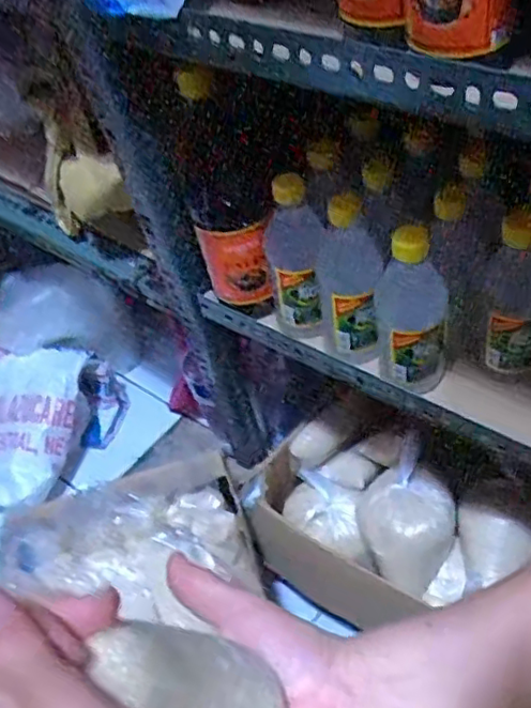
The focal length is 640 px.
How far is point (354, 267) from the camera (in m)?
0.570
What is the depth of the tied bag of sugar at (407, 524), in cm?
76.2
